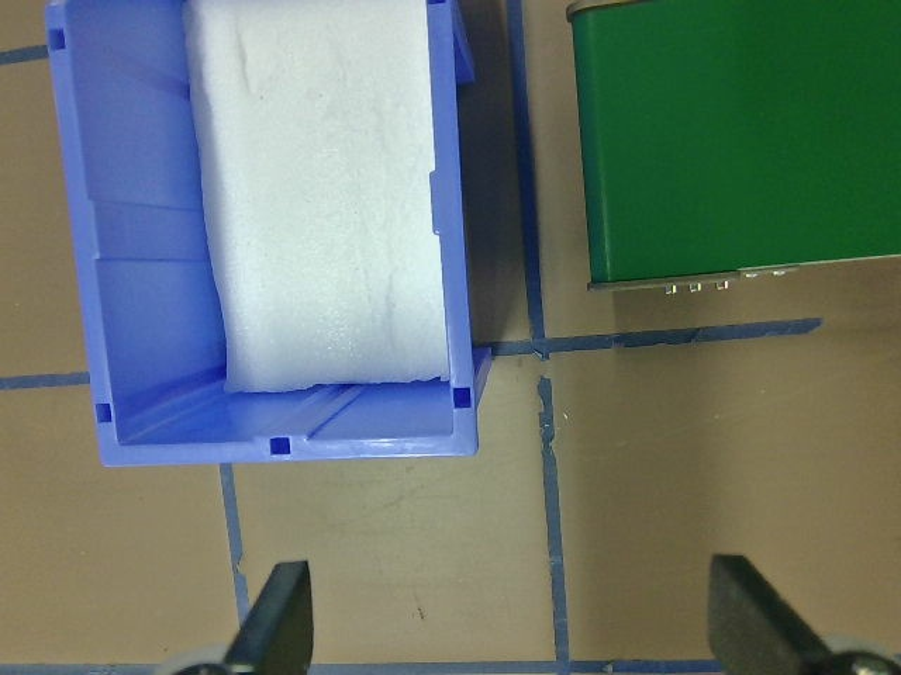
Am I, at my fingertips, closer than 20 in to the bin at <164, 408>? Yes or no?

yes

